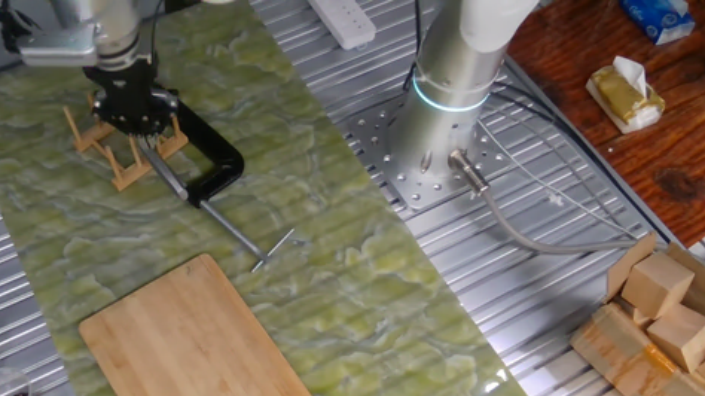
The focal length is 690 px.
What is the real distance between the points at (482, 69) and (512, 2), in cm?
12.4
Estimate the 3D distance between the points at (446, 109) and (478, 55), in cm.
11.6
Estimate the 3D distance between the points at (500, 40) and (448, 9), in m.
0.087
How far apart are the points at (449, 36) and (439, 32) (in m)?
0.023
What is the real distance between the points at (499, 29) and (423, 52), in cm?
13.6
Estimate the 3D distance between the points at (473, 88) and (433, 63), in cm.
7.4
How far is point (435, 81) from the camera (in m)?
1.046
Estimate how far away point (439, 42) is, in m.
0.994
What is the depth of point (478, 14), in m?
0.900
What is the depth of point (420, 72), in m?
1.069
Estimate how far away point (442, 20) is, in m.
0.974
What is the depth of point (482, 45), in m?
0.961
